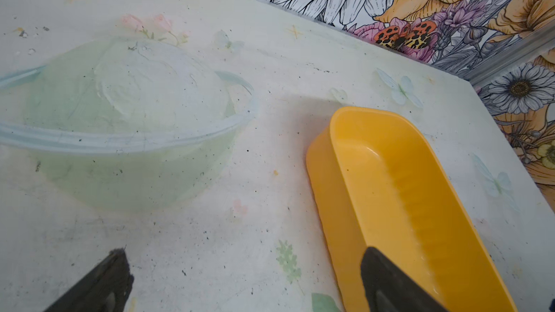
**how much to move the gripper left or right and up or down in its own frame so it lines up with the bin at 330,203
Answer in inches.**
3.5 in to the right, 3.5 in down

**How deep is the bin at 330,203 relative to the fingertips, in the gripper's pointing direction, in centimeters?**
12.7 cm

